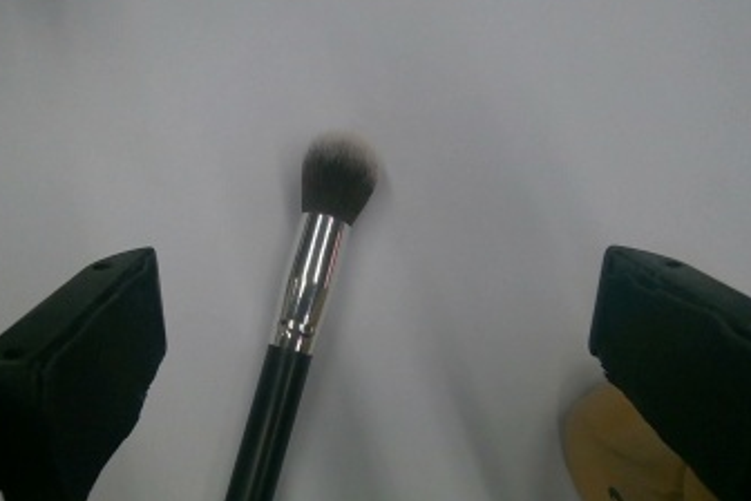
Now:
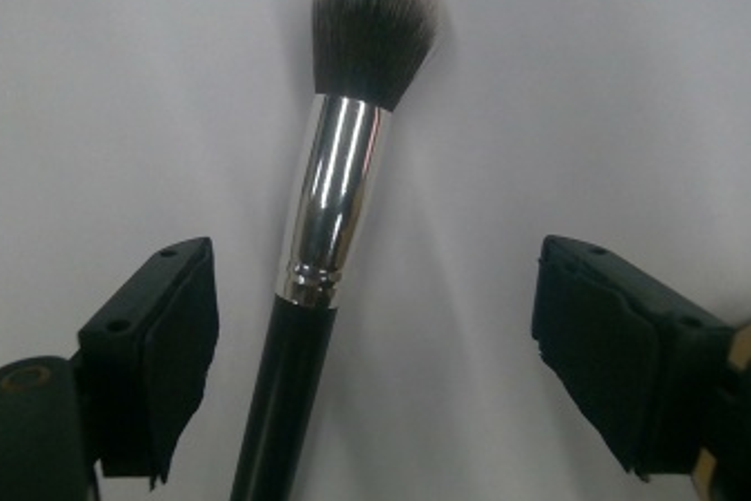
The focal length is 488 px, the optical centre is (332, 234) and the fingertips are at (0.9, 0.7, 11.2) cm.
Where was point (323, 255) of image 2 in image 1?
[303, 315]
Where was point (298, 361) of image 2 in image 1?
[282, 393]
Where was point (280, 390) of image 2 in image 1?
[268, 416]
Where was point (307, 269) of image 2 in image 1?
[291, 325]
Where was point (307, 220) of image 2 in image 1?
[292, 291]
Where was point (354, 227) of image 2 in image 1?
[325, 296]
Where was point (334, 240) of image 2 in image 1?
[310, 304]
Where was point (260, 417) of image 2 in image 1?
[251, 440]
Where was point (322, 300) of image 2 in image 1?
[302, 347]
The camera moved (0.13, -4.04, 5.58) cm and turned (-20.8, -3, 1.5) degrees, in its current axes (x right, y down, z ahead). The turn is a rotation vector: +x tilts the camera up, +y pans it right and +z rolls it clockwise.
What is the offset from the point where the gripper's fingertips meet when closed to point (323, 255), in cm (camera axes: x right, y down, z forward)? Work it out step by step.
In image 1: (303, 315)
Lens distortion: small
Corrected for the turn = (303, 315) rotated by (20.8, 3, -1.5) degrees = (329, 136)
Disparity in y = 136 - 255 = -119 px
Pixels from centre = 136 - 234 = -98 px
Depth = (focal length * move down - pixels from centre * move ahead) / disparity = (488 * (-4.04) - (-98) * 5.58) / (-119) = (-1971.52 - (-546.84)) / (-119) = -1424.68 / (-119) = 12.0 cm
Right of the camera = (x - centre x) * depth / focal length = (323 - 332) * 12.0 / 488 = -0.2 cm
Down from the camera = (y - centre y) * depth / focal length = (255 - 234) * 12.0 / 488 = 0.5 cm
From the fingertips = (right, down, depth) - fingertips = (-0.2, 0.5, 12.0) - (0.9, 0.7, 11.2) = (-1.1, -0.2, 0.8) cm
Between the fingers? maybe
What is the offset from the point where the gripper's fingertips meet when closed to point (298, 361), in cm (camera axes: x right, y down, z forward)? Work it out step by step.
In image 1: (282, 393)
Lens distortion: small
Corrected for the turn = (282, 393) rotated by (20.8, 3, -1.5) degrees = (311, 211)
Disparity in y = 211 - 361 = -150 px
Pixels from centre = 211 - 234 = -23 px
Depth = (focal length * move down - pixels from centre * move ahead) / disparity = (488 * (-4.04) - (-23) * 5.58) / (-150) = (-1971.52 - (-128.34)) / (-150) = -1843.18 / (-150) = 12.3 cm
Right of the camera = (x - centre x) * depth / focal length = (298 - 332) * 12.3 / 488 = -0.9 cm
Down from the camera = (y - centre y) * depth / focal length = (361 - 234) * 12.3 / 488 = 3.2 cm
From the fingertips = (right, down, depth) - fingertips = (-0.9, 3.2, 12.3) - (0.9, 0.7, 11.2) = (-1.8, 2.5, 1.1) cm
Between the fingers? no
